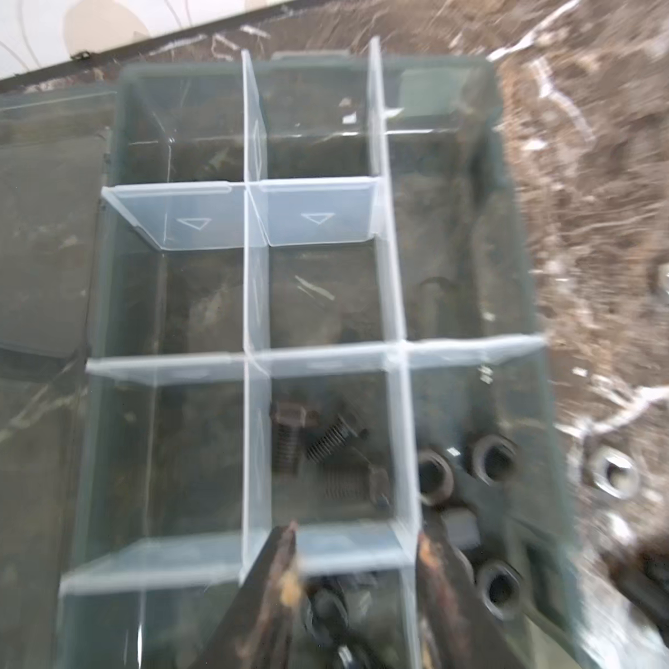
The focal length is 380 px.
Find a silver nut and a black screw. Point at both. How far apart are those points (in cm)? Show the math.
Silver nut: pixel (614, 472), depth ~ 19.6 cm
Black screw: pixel (347, 428), depth ~ 19.8 cm
Gap in the image plane ~ 14.1 cm
Depth gap = 19.8 - 19.6 = 0.2 cm
Straight-line distance = sqrt(gap in the image plane**2 + depth gap**2) = sqrt(14.1**2 + 0.2**2) = 14.1 cm
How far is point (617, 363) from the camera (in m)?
0.213
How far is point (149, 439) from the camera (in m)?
0.192
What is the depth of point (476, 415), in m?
0.201
